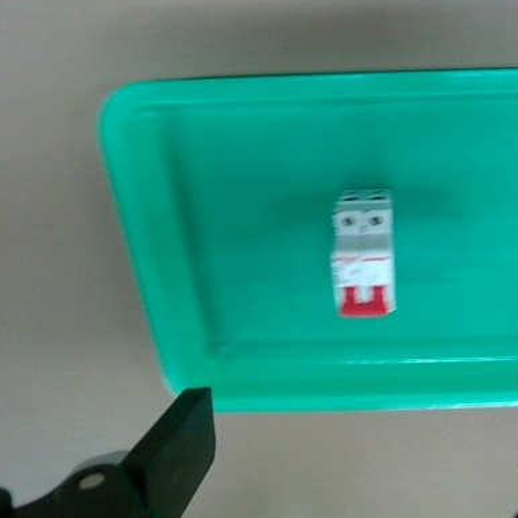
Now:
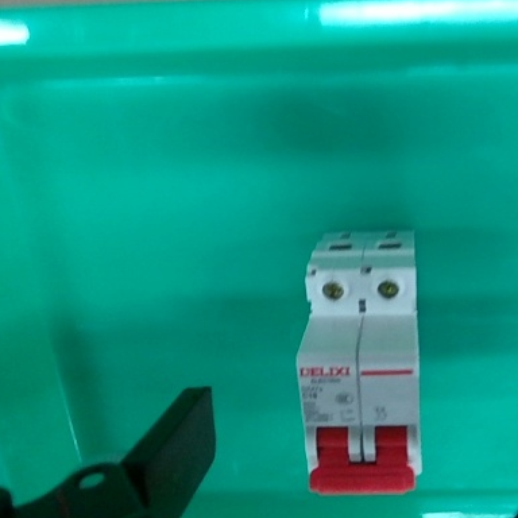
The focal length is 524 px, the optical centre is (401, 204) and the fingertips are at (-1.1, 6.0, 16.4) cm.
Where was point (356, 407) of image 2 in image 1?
[361, 276]
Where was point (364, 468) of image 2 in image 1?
[364, 305]
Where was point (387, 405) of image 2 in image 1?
[376, 275]
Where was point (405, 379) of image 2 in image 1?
[385, 262]
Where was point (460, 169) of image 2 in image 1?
[416, 156]
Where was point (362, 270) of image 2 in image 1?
[362, 211]
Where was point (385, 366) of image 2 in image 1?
[375, 256]
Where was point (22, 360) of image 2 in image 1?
[171, 262]
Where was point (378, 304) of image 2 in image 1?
[371, 228]
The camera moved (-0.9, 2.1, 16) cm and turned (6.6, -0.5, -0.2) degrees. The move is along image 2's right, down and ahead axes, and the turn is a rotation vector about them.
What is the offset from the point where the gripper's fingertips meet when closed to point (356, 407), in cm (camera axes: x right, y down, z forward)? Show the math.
In image 1: (361, 276)
Lens distortion: small
With the camera's turn undone = (361, 276) rotated by (-6.6, 0.5, 0.2) degrees = (364, 339)
Shift in y = 339 - 407 = -68 px
Pixels from centre = 339 - 204 = 135 px
Depth = (focal length × move down - pixels from centre × move ahead) / shift = (524 × 2.1 - 135 × 16) / (-68) = (1100.4 - 2160) / (-68) = -1059.6 / (-68) = 15.6 cm
Right of the camera = (x - centre x) × depth / focal length = (356 - 401) × 15.6 / 524 = -1.3 cm
Down from the camera = (y - centre y) × depth / focal length = (407 - 204) × 15.6 / 524 = 6.0 cm
Offset = (right, down, depth) - fingertips = (-1.3, 6.0, 15.6) - (-1.1, 6.0, 16.4) = (-0.2, 0.0, -0.8) cm
Between the fingers? yes
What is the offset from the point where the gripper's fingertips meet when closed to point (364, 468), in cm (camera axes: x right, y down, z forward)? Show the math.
In image 1: (364, 305)
Lens distortion: small
With the camera's turn undone = (364, 305) rotated by (-6.6, 0.5, 0.2) degrees = (367, 369)
Shift in y = 369 - 468 = -99 px
Pixels from centre = 369 - 204 = 165 px
Depth = (focal length × move down - pixels from centre × move ahead) / shift = (524 × 2.1 - 165 × 16) / (-99) = (1100.4 - 2640) / (-99) = -1539.6 / (-99) = 15.6 cm
Right of the camera = (x - centre x) × depth / focal length = (364 - 401) × 15.6 / 524 = -1.1 cm
Down from the camera = (y - centre y) × depth / focal length = (468 - 204) × 15.6 / 524 = 7.9 cm
Offset = (right, down, depth) - fingertips = (-1.1, 7.9, 15.6) - (-1.1, 6.0, 16.4) = (0.0, 1.9, -0.8) cm
Between the fingers? no
